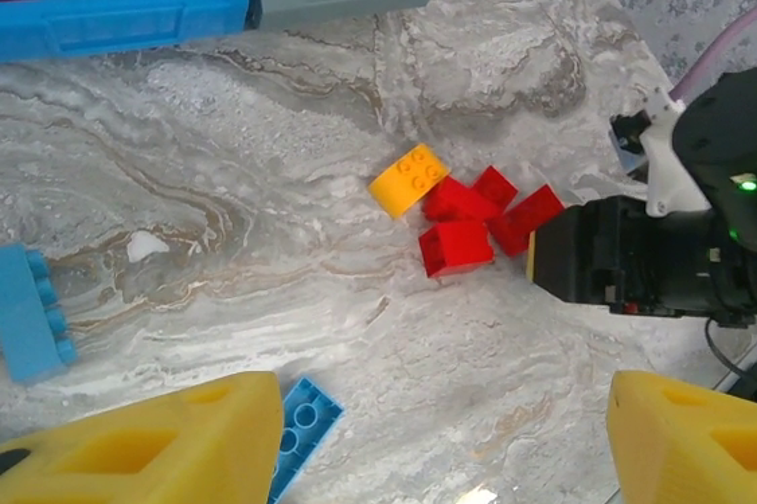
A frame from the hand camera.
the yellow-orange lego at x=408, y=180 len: 6 cm
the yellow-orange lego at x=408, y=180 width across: 3 cm
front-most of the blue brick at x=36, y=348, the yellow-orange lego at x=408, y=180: the blue brick
